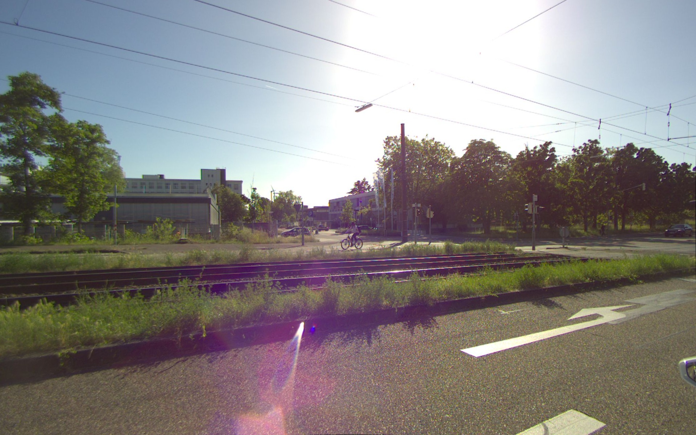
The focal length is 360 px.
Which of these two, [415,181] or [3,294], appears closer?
[3,294]

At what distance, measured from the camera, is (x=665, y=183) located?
63134 mm

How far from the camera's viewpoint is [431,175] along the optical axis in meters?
61.5

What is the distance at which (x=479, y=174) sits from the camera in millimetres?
45825

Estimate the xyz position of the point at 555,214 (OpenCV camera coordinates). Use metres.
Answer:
(31.92, -0.84, 55.63)

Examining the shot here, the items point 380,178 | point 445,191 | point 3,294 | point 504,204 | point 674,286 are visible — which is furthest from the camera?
point 380,178

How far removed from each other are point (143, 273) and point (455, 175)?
1712 inches

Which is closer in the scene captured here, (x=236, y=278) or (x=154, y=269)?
(x=236, y=278)

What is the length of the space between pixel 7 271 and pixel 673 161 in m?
98.3

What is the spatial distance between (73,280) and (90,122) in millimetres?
21617

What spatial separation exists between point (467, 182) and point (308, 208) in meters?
22.8

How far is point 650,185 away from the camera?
6313 cm

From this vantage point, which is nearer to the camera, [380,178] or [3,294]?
[3,294]

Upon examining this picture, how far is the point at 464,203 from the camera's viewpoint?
150ft

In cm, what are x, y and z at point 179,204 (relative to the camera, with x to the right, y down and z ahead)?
(-2068, -178, 4317)

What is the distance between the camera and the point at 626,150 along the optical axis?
195 feet

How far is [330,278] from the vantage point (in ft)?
30.7

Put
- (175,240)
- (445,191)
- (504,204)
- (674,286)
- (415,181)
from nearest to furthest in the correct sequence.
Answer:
1. (674,286)
2. (175,240)
3. (504,204)
4. (445,191)
5. (415,181)

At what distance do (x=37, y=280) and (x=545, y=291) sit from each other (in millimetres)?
11836

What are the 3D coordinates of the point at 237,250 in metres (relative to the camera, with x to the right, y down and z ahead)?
(-3.95, 1.03, 12.50)

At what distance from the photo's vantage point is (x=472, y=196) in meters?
46.0

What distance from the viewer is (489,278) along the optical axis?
294 inches

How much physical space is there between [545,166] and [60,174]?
51.5 meters
